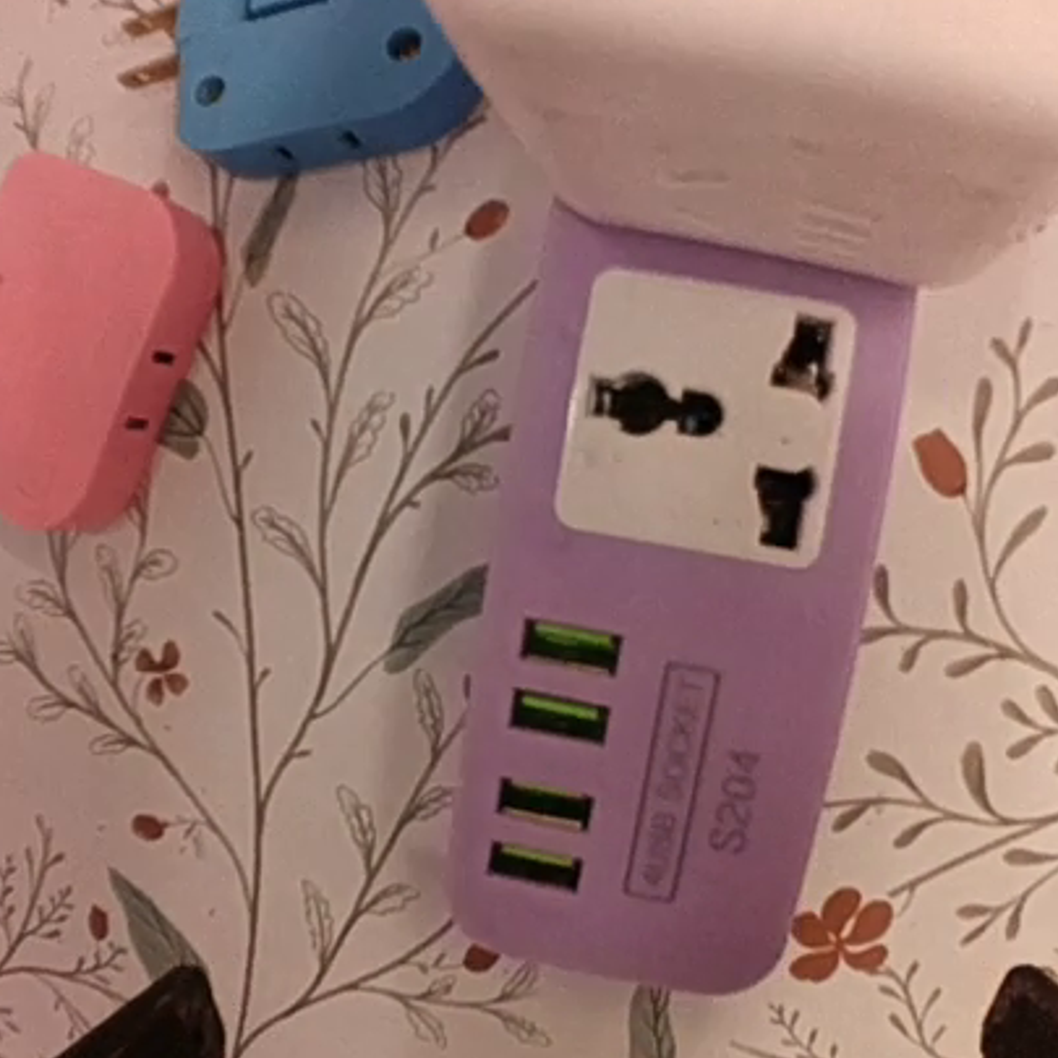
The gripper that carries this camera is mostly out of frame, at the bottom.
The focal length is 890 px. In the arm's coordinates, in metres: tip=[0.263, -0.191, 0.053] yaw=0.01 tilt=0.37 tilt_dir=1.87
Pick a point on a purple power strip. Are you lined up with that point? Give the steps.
Purple power strip: at (670, 889)
Where the gripper would land: (623, 940)
Error right in the picture ≈ 0.006 m
Error up in the picture ≈ 0.009 m
Picture right, in the arm's axes = (cos(yaw), sin(yaw)) = (cos(0.01), sin(0.01)) = (1.000, 0.010)
Picture up, in the arm's axes = (-sin(yaw), cos(yaw)) = (-0.010, 1.000)
Move = error right × picture right + error up × picture up = 0.006 × (1.000, 0.010) + 0.009 × (-0.010, 1.000) = (0.006, 0.009) m
Goal = tip + move = (0.263, -0.191) + (0.006, 0.009) = (0.269, -0.182) m
Distance to move = √(0.006² + 0.009²) = 0.011 m
Lined up (within 0.02 m)? 0.011 < 0.02, so yes
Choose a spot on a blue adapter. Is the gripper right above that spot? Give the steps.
Blue adapter: at (314, 64)
Where the gripper would land: (623, 940)
Error right in the picture ≈ -0.053 m
Error up in the picture ≈ 0.134 m
Picture right, in the arm's axes = (cos(yaw), sin(yaw)) = (cos(0.01), sin(0.01)) = (1.000, 0.010)
Picture up, in the arm's axes = (-sin(yaw), cos(yaw)) = (-0.010, 1.000)
Move = error right × picture right + error up × picture up = -0.053 × (1.000, 0.010) + 0.134 × (-0.010, 1.000) = (-0.054, 0.133) m
Goal = tip + move = (0.263, -0.191) + (-0.054, 0.133) = (0.209, -0.058) m
Distance to move = √((-0.054)² + 0.133²) = 0.144 m
Lined up (within 0.02 m)? 0.144 ≥ 0.02, so no
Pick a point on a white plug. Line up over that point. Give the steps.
White plug: at (884, 118)
Where the gripper would land: (623, 940)
Error right in the picture ≈ 0.023 m
Error up in the picture ≈ 0.088 m
Picture right, in the arm's axes = (cos(yaw), sin(yaw)) = (cos(0.01), sin(0.01)) = (1.000, 0.010)
Picture up, in the arm's axes = (-sin(yaw), cos(yaw)) = (-0.010, 1.000)
Move = error right × picture right + error up × picture up = 0.023 × (1.000, 0.010) + 0.088 × (-0.010, 1.000) = (0.022, 0.088) m
Goal = tip + move = (0.263, -0.191) + (0.022, 0.088) = (0.285, -0.103) m
Distance to move = √(0.022² + 0.088²) = 0.091 m
Lined up before moving (within 0.02 m)? 0.091 ≥ 0.02, so no
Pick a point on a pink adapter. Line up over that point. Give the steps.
Pink adapter: at (77, 306)
Where the gripper would land: (623, 940)
Error right in the picture ≈ -0.098 m
Error up in the picture ≈ 0.096 m
Picture right, in the arm's axes = (cos(yaw), sin(yaw)) = (cos(0.01), sin(0.01)) = (1.000, 0.010)
Picture up, in the arm's axes = (-sin(yaw), cos(yaw)) = (-0.010, 1.000)
Move = error right × picture right + error up × picture up = -0.098 × (1.000, 0.010) + 0.096 × (-0.010, 1.000) = (-0.099, 0.095) m
Goal = tip + move = (0.263, -0.191) + (-0.099, 0.095) = (0.164, -0.096) m
Distance to move = √((-0.099)² + 0.095²) = 0.137 m
Lined up before moving (within 0.02 m)? 0.137 ≥ 0.02, so no
